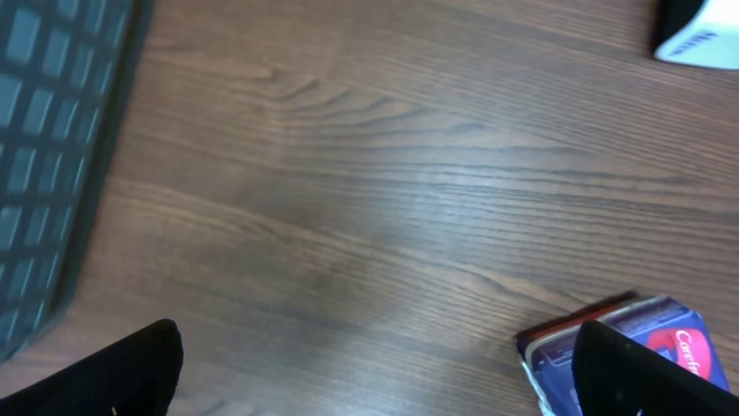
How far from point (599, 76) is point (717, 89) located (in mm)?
101

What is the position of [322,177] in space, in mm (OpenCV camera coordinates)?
(-40, -27, 318)

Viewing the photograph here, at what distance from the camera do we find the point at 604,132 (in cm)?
31.7

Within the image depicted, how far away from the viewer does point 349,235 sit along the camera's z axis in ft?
1.043

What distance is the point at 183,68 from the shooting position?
318 millimetres

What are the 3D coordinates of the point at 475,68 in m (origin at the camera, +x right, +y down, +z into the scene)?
(0.089, -0.119, 0.317)

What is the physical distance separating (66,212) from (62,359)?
0.470 feet

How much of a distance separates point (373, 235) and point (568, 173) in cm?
17.4

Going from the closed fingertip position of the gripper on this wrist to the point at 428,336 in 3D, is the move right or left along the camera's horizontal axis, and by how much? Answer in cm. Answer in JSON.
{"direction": "right", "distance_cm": 5.0}

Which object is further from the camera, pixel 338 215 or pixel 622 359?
pixel 338 215

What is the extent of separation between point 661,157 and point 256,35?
1.182 feet

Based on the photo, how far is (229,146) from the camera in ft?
1.043

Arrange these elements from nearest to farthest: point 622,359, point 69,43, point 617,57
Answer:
point 622,359
point 69,43
point 617,57

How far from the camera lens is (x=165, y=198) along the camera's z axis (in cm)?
31.8

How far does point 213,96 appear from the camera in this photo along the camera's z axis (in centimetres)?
31.8

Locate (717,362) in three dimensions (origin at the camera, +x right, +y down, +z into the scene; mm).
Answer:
(246, 108, 263)

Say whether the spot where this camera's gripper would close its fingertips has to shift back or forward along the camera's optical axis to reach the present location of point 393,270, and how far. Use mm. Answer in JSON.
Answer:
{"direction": "forward", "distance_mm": 223}

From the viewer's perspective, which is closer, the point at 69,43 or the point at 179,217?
the point at 69,43

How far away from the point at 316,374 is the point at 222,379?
8.1 centimetres

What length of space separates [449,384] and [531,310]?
9.4 cm

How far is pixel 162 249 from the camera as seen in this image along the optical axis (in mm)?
318

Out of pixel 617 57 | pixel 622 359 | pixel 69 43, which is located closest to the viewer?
pixel 622 359

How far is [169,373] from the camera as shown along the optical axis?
0.092 meters

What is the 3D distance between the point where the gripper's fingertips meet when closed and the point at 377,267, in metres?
0.223

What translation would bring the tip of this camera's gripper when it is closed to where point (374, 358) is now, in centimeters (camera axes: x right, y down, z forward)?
(0.4, 9.3, 22.3)

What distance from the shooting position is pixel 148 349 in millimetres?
83

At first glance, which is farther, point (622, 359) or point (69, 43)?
point (69, 43)
